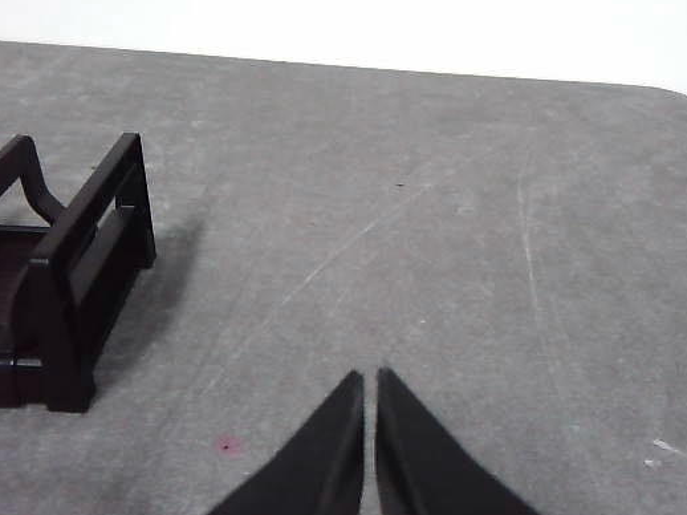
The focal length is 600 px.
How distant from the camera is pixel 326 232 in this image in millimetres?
393

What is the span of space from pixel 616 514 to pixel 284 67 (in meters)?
0.571

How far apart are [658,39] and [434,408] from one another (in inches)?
23.68

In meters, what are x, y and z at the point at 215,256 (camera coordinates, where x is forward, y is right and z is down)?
(0.363, -0.077, 0.000)

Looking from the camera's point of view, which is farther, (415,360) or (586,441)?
(415,360)

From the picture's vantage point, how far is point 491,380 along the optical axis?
29.1cm

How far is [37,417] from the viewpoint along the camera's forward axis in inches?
10.16

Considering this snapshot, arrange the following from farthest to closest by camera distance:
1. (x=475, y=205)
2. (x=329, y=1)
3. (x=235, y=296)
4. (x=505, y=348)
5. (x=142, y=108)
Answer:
(x=329, y=1) > (x=142, y=108) > (x=475, y=205) > (x=235, y=296) > (x=505, y=348)

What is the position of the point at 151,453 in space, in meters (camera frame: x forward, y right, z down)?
(0.247, -0.077, 0.079)

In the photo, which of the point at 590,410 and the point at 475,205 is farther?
the point at 475,205

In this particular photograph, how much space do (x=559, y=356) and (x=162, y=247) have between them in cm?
23.6

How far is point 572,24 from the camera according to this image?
666 millimetres

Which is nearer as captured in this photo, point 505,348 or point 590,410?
point 590,410

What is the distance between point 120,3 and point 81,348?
1.752ft

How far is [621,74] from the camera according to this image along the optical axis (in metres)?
0.696

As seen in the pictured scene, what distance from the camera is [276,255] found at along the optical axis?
36.9 centimetres

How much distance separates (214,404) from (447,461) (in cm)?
20.3

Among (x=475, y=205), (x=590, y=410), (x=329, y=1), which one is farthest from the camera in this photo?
(x=329, y=1)

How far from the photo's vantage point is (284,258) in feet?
1.202

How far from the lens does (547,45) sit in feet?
2.228

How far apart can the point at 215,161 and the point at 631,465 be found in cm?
34.8

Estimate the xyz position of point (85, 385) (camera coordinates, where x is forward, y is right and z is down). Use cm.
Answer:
(25.9, -10.8, 5.4)

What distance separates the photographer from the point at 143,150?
1.554 ft
